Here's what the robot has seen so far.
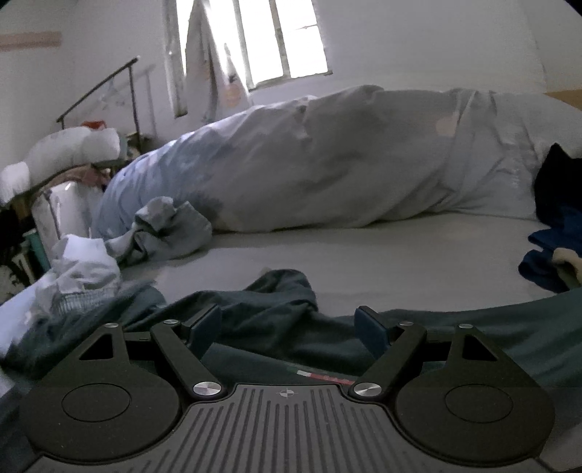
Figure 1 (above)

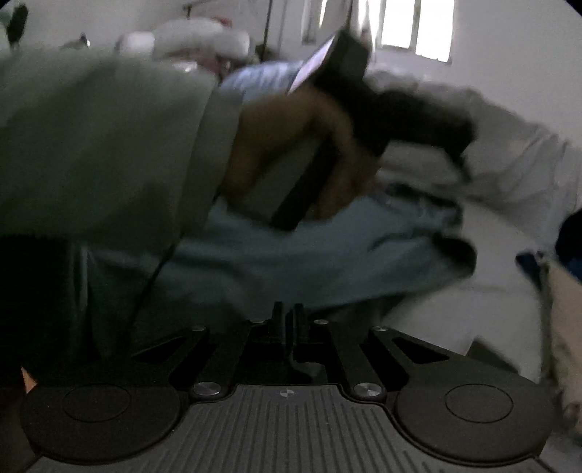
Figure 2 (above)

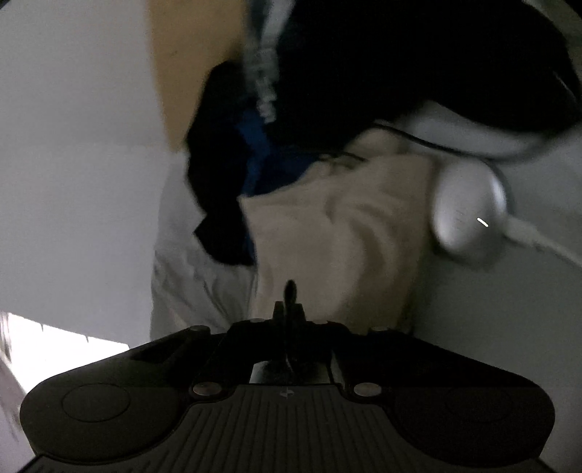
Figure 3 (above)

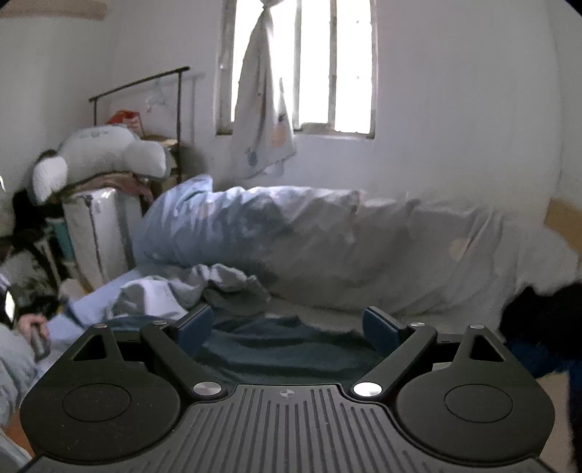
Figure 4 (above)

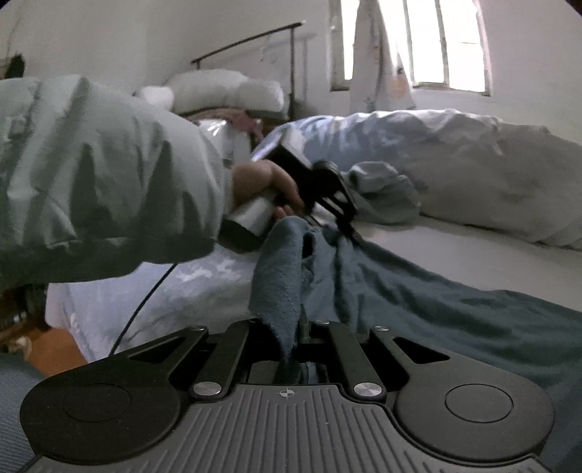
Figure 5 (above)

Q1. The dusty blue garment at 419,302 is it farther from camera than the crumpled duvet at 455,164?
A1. No.

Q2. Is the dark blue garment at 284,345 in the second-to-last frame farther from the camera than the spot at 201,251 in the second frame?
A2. Yes.

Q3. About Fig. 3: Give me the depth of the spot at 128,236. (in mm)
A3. Approx. 1165 millimeters.

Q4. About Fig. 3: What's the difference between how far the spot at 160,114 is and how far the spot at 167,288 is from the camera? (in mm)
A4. Approx. 160 millimeters.

